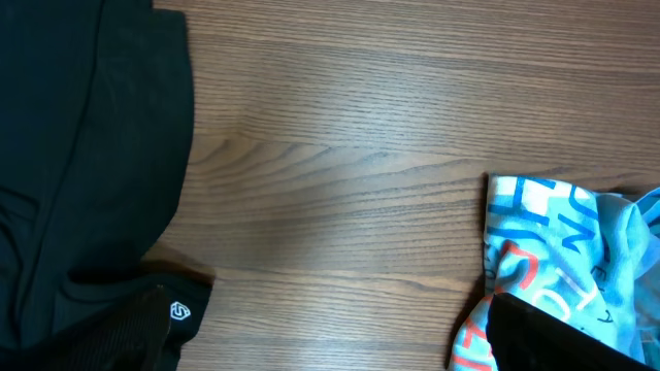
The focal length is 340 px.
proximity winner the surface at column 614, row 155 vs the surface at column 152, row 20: The surface at column 152, row 20.
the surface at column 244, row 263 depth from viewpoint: 0.321 m.
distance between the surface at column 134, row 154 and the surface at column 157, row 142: 0.022 m.
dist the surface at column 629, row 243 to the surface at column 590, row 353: 0.312 m.
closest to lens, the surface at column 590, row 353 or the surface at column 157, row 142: The surface at column 590, row 353.
